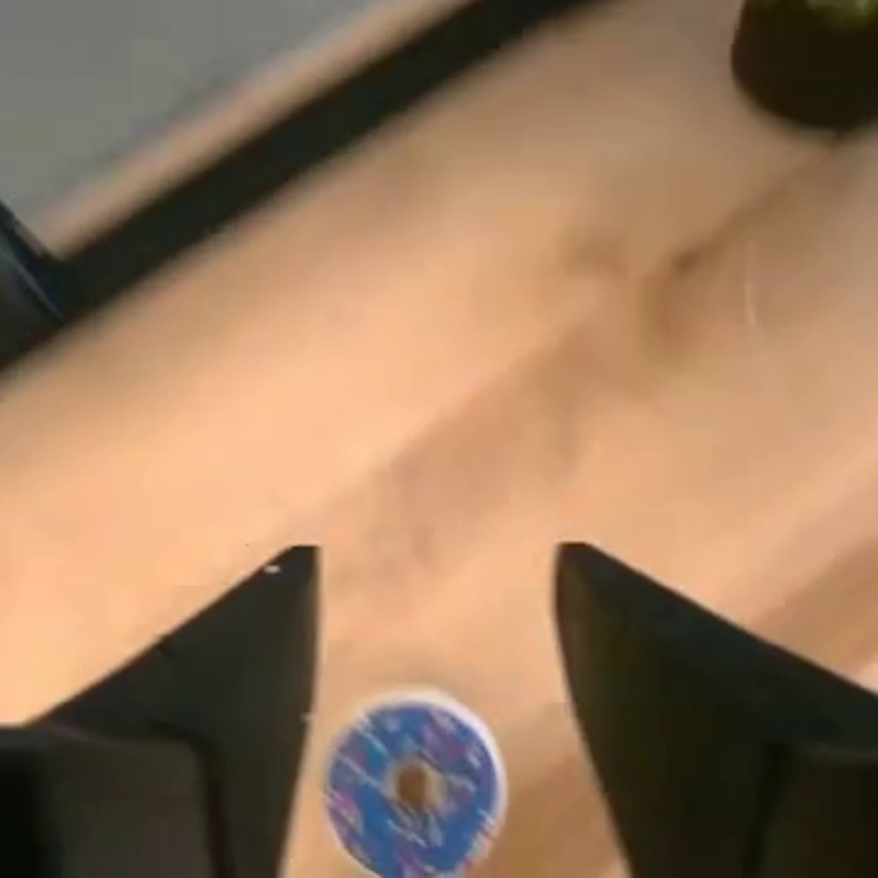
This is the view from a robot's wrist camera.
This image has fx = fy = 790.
Operator: How much space is there between your fingertips and the tiny purple-blue donut at (415, 781) in m? Digits only.
Robot: 0.118
